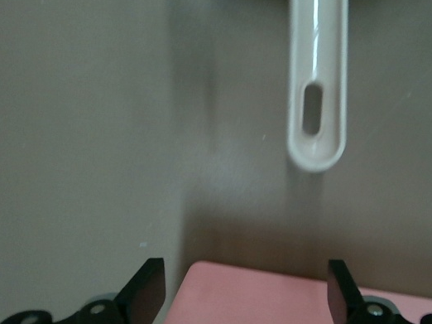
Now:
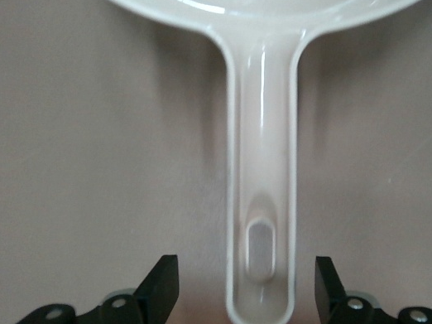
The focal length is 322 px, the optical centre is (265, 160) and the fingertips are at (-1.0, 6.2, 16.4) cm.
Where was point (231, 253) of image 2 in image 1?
[293, 104]
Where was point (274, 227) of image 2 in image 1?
[324, 90]
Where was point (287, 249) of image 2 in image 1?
[337, 106]
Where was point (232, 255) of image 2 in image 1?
[293, 106]
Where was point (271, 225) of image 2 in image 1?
[322, 87]
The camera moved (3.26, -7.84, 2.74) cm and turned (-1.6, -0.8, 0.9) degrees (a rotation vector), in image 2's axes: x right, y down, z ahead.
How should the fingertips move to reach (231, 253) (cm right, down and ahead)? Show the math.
Match in image 1: (293, 104)
Lens distortion: small
Corrected for the turn = (293, 104) rotated by (1.6, 0.8, -0.9) degrees = (297, 94)
Disparity in y = 94 - 253 = -159 px
Pixels from centre = 94 - 160 = -66 px
Depth = (focal length * move down - pixels from centre * move ahead) / disparity = (322 * (-7.84) - (-66) * 2.74) / (-159) = (-2524.48 - (-180.84)) / (-159) = -2343.64 / (-159) = 14.7 cm
Right of the camera = (x - centre x) * depth / focal length = (231 - 265) * 14.7 / 322 = -1.6 cm
Down from the camera = (y - centre y) * depth / focal length = (253 - 160) * 14.7 / 322 = 4.2 cm
Offset = (right, down, depth) - fingertips = (-1.6, 4.2, 14.7) - (-1.0, 6.2, 16.4) = (-0.6, -2.0, -1.7) cm
Between the fingers? no
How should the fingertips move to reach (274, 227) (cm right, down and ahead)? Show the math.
Match in image 1: (324, 90)
Lens distortion: small
Corrected for the turn = (324, 90) rotated by (1.6, 0.8, -0.9) degrees = (328, 79)
Disparity in y = 79 - 227 = -148 px
Pixels from centre = 79 - 160 = -81 px
Depth = (focal length * move down - pixels from centre * move ahead) / disparity = (322 * (-7.84) - (-81) * 2.74) / (-148) = (-2524.48 - (-221.94)) / (-148) = -2302.54 / (-148) = 15.6 cm
Right of the camera = (x - centre x) * depth / focal length = (274 - 265) * 15.6 / 322 = 0.4 cm
Down from the camera = (y - centre y) * depth / focal length = (227 - 160) * 15.6 / 322 = 3.2 cm
Offset = (right, down, depth) - fingertips = (0.4, 3.2, 15.6) - (-1.0, 6.2, 16.4) = (1.4, -3.0, -0.8) cm
Between the fingers? no
